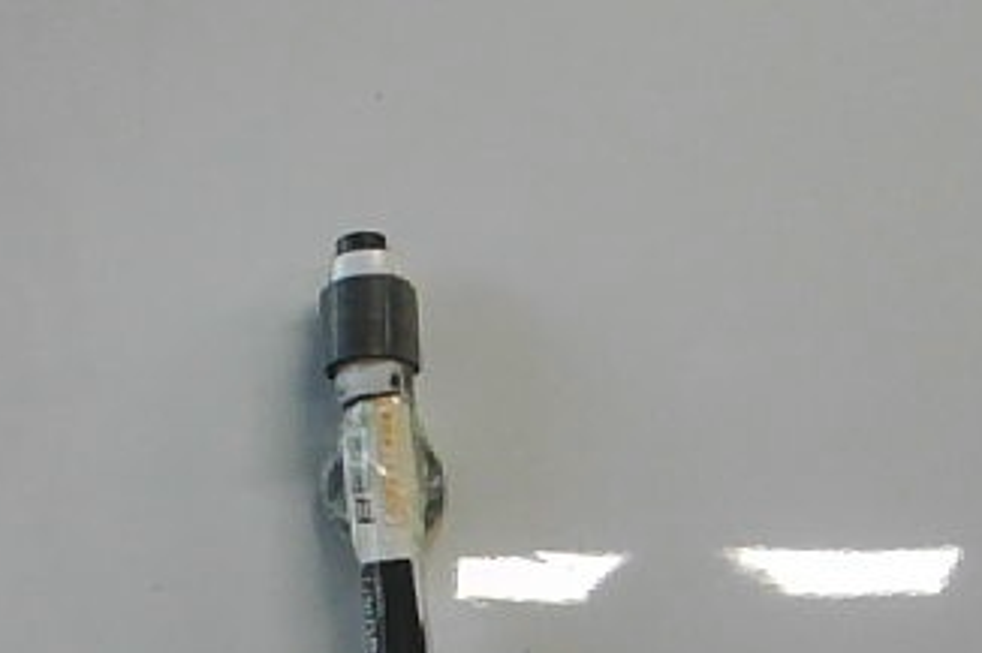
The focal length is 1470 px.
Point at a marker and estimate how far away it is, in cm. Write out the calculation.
Pixel: (393, 482)
Edges: (332, 500), (441, 493)
Size in pixels = sqrt((441 - 332)**2 + (500 - 493)**2) = 109 px
True size ~ 2.7 cm
Distance = focal length * true size / size in pixels = 1470 * 2.7 / 109 = 36.4 cm
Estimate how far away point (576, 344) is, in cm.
37.4
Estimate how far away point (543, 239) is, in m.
0.38
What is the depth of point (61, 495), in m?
0.37
